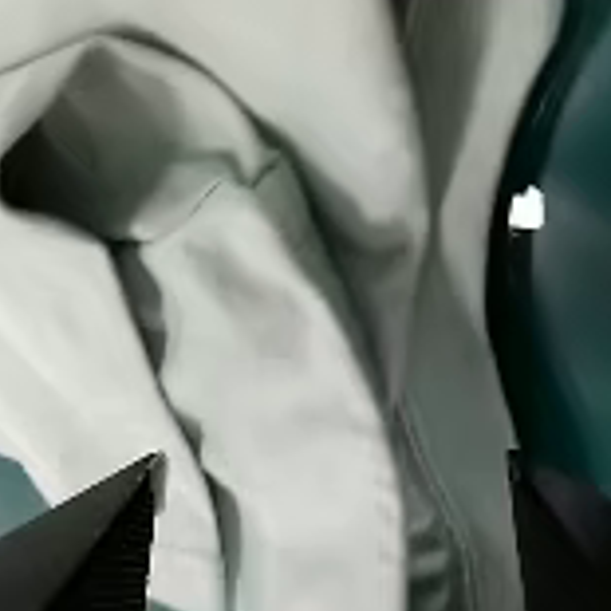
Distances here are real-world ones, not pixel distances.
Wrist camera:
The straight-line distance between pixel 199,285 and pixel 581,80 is 94 mm.
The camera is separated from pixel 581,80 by 146 mm.
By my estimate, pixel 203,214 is 192 mm from the camera.
